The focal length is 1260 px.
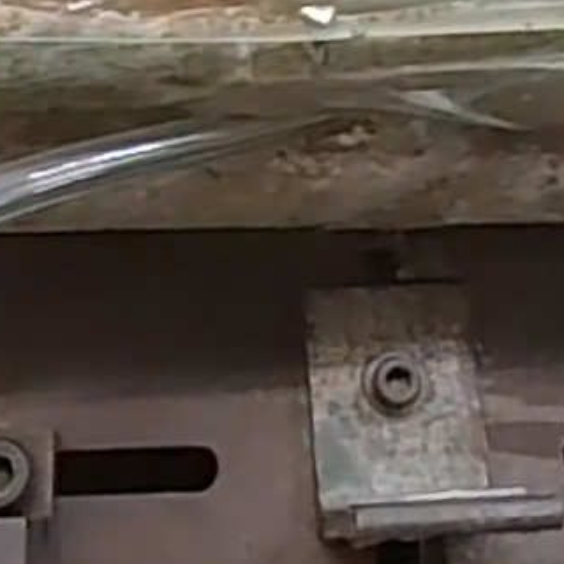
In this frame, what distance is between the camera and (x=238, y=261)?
277 millimetres

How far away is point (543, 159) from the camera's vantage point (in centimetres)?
30.1

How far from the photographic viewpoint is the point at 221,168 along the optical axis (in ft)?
0.96

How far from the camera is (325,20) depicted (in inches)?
7.58

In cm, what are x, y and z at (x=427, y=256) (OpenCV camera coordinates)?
(3.2, -0.6, 27.7)

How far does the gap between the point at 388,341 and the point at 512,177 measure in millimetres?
58

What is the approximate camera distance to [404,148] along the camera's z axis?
11.64 inches

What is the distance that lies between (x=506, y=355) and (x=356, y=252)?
0.126 ft

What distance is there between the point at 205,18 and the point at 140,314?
9.6 cm

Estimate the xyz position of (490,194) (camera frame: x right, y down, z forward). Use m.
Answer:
(0.049, -0.021, 0.298)

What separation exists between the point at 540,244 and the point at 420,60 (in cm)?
9.1

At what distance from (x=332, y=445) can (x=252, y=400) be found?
2.0 cm

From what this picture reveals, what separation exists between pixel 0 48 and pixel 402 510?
100mm

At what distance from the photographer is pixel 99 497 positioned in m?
0.26

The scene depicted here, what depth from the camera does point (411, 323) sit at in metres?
0.27

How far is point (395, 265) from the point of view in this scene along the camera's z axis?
276 mm

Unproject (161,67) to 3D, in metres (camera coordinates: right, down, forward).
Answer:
(-0.019, -0.034, 0.196)

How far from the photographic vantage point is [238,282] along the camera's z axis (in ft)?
0.91
